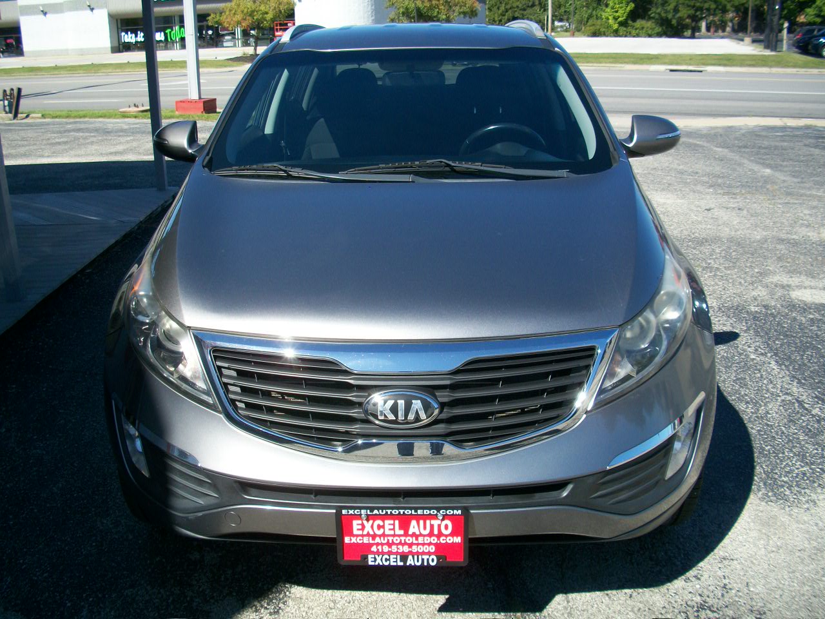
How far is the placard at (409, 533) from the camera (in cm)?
199.4
